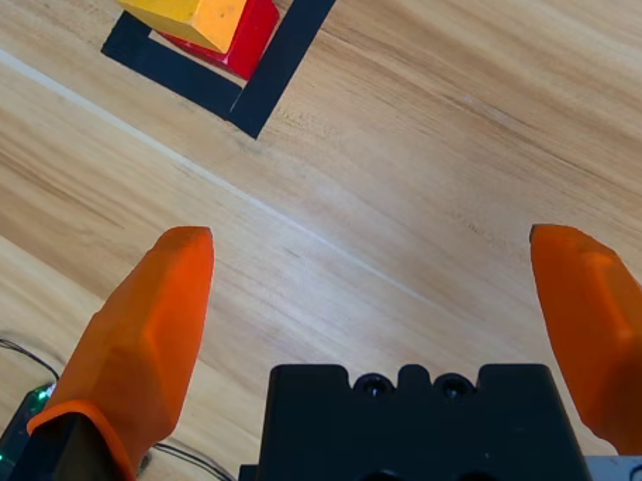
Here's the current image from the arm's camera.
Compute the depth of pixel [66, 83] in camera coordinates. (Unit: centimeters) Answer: 30.9cm
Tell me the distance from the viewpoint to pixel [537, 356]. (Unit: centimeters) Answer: 27.8cm
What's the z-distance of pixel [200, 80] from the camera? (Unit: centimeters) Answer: 29.7cm
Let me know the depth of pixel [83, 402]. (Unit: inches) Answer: 3.4in
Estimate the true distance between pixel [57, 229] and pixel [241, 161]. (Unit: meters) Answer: 0.112m
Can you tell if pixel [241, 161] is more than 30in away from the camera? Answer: no
